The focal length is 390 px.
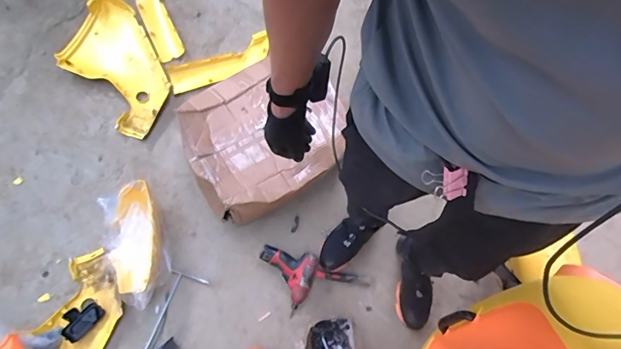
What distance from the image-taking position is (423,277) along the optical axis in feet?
3.629

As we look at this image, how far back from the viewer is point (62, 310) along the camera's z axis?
1127 millimetres

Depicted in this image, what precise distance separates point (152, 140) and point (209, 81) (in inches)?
11.80

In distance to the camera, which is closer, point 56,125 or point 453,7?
point 453,7

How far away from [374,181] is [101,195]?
3.503 ft

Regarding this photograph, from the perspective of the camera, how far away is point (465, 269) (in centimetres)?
78.6

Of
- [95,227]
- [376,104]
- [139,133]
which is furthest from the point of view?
[139,133]

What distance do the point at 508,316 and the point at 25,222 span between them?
139.0cm

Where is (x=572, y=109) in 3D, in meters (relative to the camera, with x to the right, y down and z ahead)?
(0.172, -0.043, 0.252)

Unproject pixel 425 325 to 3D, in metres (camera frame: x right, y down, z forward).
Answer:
(0.348, 0.455, 1.178)

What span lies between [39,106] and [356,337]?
1.330 m

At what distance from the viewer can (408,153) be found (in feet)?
1.344

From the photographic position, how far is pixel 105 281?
116.5 centimetres

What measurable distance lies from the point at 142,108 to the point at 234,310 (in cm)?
76.7

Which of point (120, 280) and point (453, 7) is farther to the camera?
point (120, 280)

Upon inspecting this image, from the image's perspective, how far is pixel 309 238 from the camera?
125.3cm

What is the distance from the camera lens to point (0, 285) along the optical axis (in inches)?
45.53

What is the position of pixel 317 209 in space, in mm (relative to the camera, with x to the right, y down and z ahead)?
(23, 113, 1280)

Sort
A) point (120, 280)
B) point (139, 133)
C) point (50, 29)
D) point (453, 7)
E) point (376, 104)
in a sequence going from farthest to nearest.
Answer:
point (50, 29), point (139, 133), point (120, 280), point (376, 104), point (453, 7)

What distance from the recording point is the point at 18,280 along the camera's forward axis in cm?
117.1

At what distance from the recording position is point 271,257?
3.825ft

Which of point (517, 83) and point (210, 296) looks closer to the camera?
point (517, 83)

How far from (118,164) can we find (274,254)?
62.5cm
